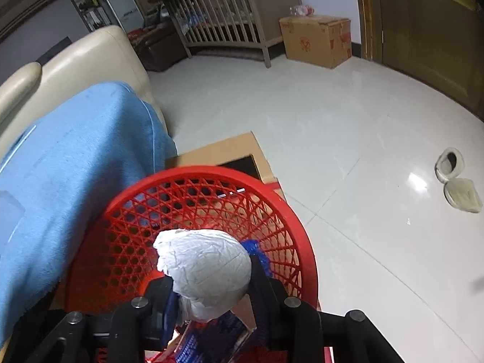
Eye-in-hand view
(1) Edge to edge, how wide is the tissue (m)? A rough figure will do.
Solution: Best guess: 0.04 metres.
(2) Between the tissue and the cardboard box at x=313, y=39, which is nearer the lens?
Solution: Looks like the tissue.
